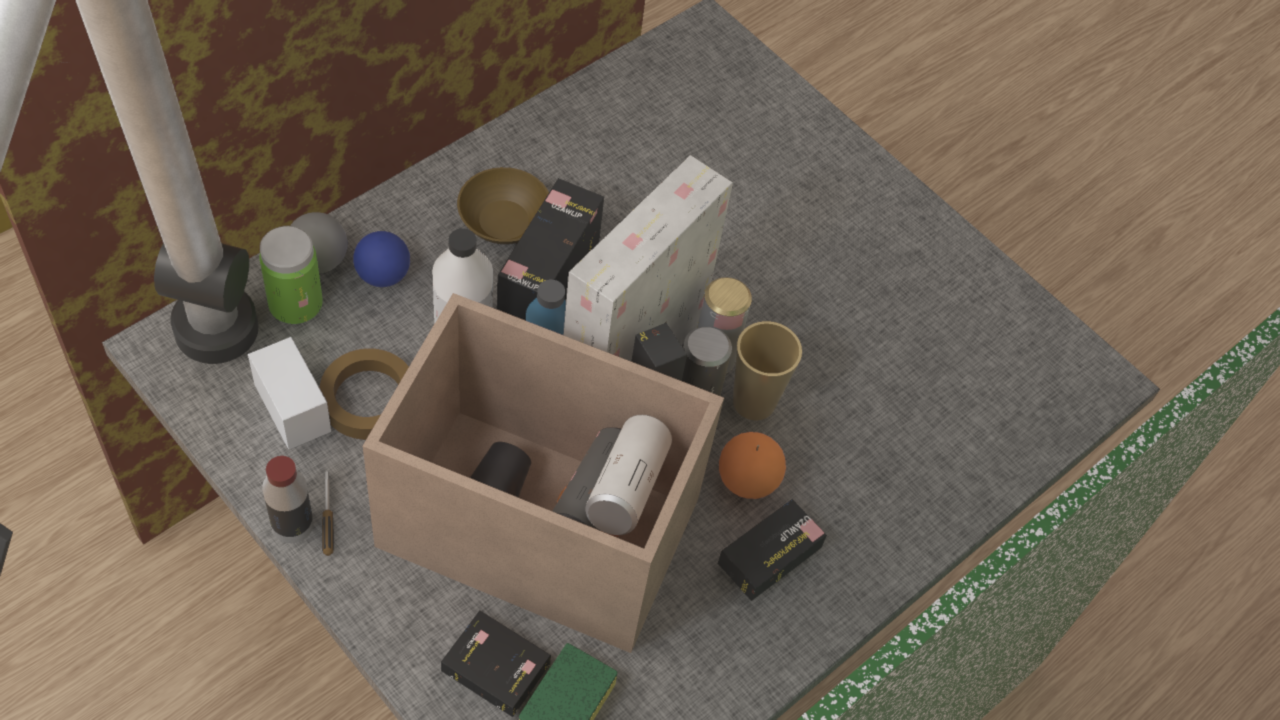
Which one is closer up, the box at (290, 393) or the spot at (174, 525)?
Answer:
the box at (290, 393)
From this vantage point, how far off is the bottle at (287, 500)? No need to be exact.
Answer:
approx. 1.6 m
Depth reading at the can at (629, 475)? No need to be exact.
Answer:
approx. 1.5 m
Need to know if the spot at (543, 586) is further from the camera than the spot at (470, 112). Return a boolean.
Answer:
false
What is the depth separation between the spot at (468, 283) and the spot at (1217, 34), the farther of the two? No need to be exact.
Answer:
approx. 1.6 m
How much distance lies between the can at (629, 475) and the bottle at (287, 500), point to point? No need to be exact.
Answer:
approx. 0.4 m
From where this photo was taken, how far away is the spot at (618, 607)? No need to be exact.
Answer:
approx. 1.6 m
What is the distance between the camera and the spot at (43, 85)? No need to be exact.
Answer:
approx. 1.7 m
